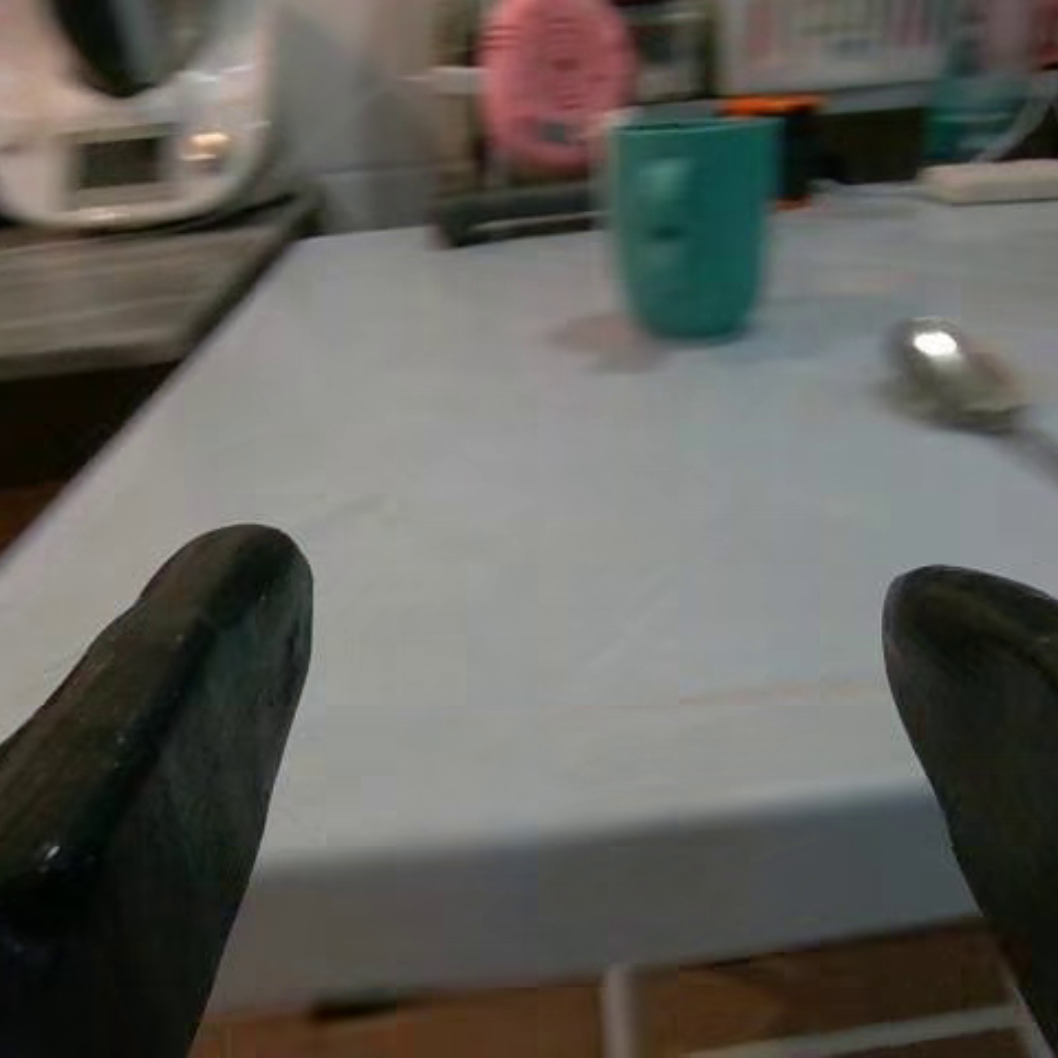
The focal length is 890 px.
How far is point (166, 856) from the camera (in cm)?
6.5
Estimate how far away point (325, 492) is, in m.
0.31
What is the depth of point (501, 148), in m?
0.77
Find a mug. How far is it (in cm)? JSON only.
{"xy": [691, 195], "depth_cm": 37.9}
